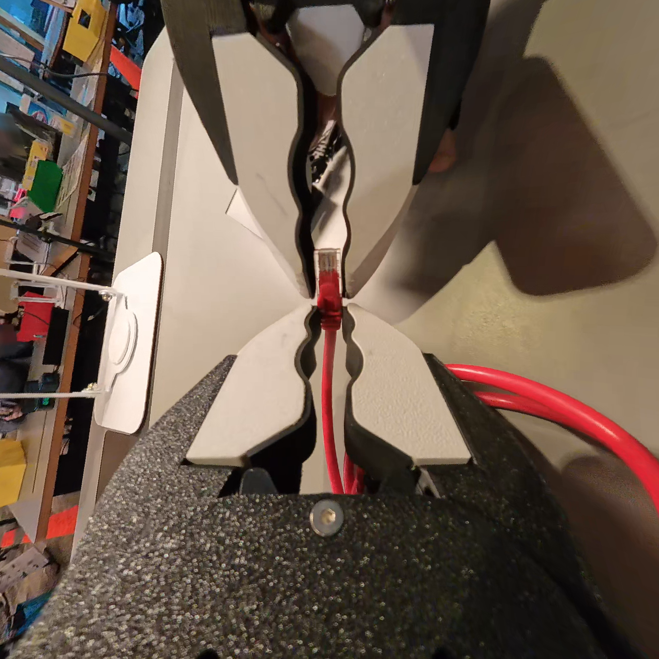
(1) What's the depth of the desk at pixel x=214, y=249 in this frame? No need to be exact.
Solution: approx. 29 cm
(2) If I'm looking through this camera, how far away is the surface at x=204, y=652? No need to be exact.
Solution: approx. 4 cm
(3) the depth at the surface at x=59, y=259? No need to be exact.
Solution: approx. 139 cm
(4) camera to the surface at x=120, y=117 distance pls
No need to be exact.
Solution: approx. 157 cm
(5) How far into the scene is the surface at x=149, y=25, counting from the camera? No need to be exact.
Solution: approx. 166 cm
(6) Given the surface at x=656, y=62 and the surface at x=198, y=247, return the one closer to the camera.
Solution: the surface at x=656, y=62
(7) Camera distance of the surface at x=575, y=179? No need to be exact.
Solution: approx. 12 cm
